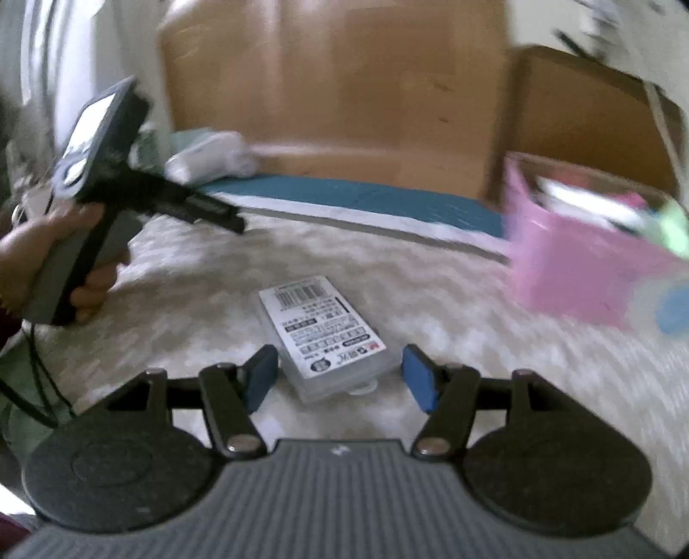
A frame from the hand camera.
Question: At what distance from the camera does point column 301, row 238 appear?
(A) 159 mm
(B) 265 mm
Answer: (B) 265 mm

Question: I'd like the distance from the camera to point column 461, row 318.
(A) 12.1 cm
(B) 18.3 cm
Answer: (B) 18.3 cm

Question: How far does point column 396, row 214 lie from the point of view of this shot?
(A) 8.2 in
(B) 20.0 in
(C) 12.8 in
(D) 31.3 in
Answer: (C) 12.8 in

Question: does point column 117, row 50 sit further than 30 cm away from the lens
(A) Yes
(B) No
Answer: (A) Yes

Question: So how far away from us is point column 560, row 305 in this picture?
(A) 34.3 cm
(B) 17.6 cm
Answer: (B) 17.6 cm

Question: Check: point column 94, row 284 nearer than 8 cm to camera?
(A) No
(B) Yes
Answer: (A) No

